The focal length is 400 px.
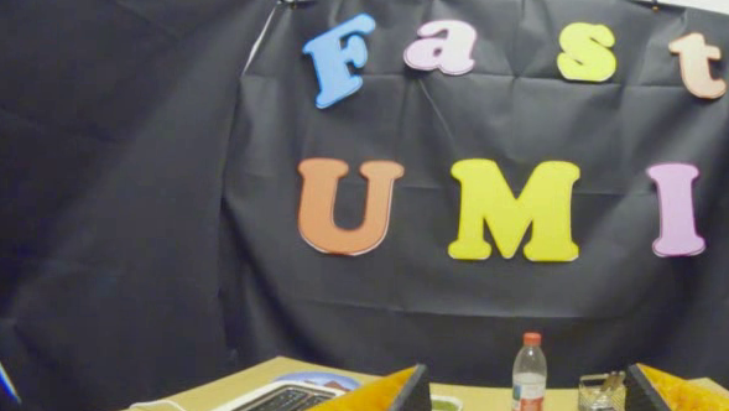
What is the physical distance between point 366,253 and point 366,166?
0.286 m

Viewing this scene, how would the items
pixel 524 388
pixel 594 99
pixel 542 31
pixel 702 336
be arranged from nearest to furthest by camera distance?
1. pixel 524 388
2. pixel 702 336
3. pixel 594 99
4. pixel 542 31

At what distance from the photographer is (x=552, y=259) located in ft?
3.166

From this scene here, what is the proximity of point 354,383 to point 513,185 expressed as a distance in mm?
726

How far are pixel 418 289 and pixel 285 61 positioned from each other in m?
1.015

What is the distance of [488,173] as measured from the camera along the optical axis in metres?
1.066

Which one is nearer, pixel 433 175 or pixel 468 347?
pixel 468 347

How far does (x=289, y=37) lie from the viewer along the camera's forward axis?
4.622 feet

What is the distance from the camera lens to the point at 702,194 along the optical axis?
2.645 feet

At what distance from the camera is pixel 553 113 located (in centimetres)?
103.1

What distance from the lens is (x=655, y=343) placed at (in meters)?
0.817

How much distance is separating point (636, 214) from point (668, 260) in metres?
0.179

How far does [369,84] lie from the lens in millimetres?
1253

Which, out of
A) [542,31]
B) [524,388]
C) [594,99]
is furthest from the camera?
[542,31]

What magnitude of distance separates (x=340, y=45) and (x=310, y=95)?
24.3 centimetres

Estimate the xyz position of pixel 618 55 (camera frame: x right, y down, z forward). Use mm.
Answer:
(753, -566, 987)

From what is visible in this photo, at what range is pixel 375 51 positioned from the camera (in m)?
1.282

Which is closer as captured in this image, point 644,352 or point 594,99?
point 644,352

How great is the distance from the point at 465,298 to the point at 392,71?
832mm

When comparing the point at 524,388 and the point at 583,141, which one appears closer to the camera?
the point at 524,388

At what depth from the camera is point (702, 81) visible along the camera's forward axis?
846 mm

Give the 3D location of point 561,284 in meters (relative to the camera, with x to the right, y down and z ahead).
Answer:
(0.505, 0.246, 0.942)

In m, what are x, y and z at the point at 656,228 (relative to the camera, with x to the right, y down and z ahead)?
(0.770, 0.078, 0.858)
